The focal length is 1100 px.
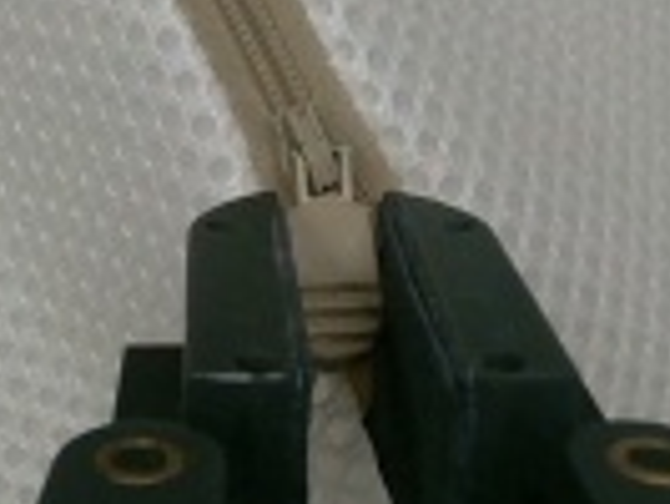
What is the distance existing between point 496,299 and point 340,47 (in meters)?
0.037

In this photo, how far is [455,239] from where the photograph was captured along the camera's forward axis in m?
0.092

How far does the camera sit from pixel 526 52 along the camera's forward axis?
13.5 cm

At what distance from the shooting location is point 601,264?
0.127 m

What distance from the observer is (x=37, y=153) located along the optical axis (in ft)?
0.367

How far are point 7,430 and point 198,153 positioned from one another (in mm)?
35

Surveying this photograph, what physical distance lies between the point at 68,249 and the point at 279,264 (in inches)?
1.26

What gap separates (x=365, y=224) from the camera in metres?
0.097

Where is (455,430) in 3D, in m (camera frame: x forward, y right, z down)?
(0.076, 0.008, 0.012)

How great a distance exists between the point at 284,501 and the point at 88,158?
0.154ft

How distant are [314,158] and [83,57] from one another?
0.090 feet

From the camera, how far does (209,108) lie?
10.2 centimetres

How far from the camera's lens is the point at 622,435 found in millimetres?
73

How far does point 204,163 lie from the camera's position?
4.00 inches

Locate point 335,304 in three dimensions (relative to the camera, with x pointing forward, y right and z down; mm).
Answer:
(93, 0, 4)

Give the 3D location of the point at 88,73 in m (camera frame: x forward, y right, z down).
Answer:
(0.108, -0.025, -0.018)

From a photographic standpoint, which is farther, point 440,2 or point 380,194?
point 440,2

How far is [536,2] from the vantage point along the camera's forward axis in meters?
0.142
